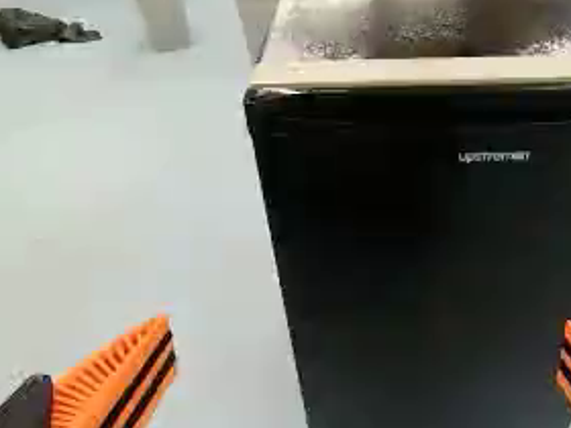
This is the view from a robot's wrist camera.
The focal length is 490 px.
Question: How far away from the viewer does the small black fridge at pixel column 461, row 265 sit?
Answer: 54.9cm

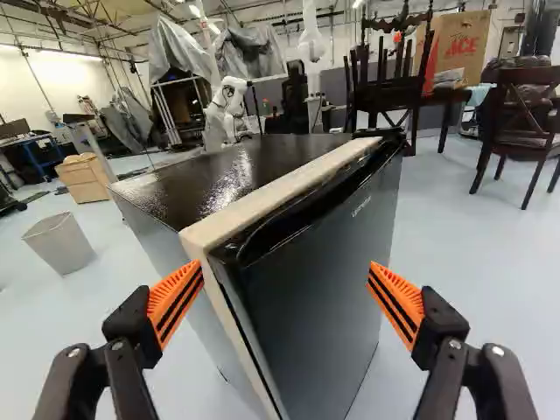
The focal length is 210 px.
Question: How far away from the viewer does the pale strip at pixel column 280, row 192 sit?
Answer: 25.6cm

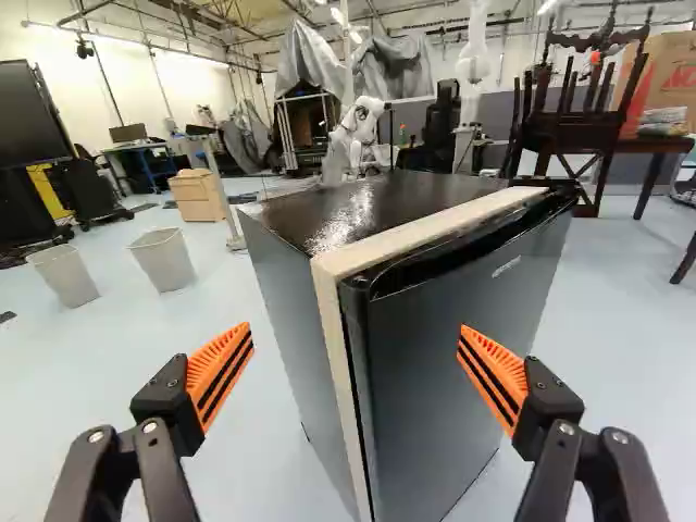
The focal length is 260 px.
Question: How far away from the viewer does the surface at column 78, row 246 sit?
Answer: 289.0cm

